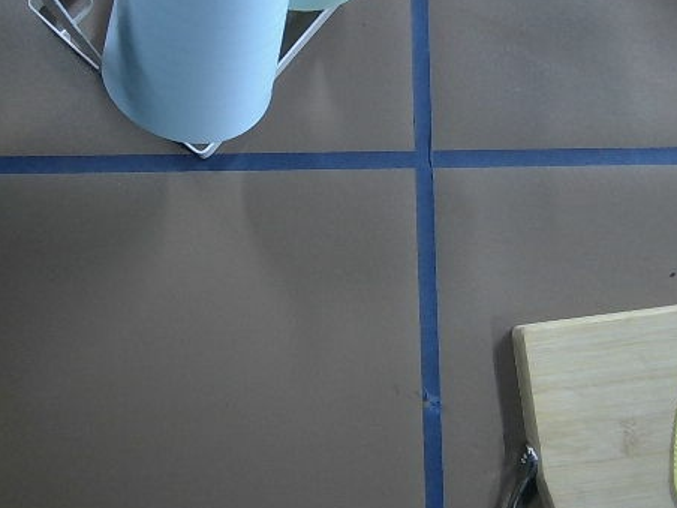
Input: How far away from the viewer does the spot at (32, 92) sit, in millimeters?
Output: Around 370 mm.
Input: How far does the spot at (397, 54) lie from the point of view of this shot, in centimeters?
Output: Around 38.9 cm.
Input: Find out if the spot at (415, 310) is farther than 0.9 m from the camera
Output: No.
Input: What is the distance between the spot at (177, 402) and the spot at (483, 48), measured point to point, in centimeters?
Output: Around 25.6 cm.
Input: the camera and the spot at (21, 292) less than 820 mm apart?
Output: Yes.
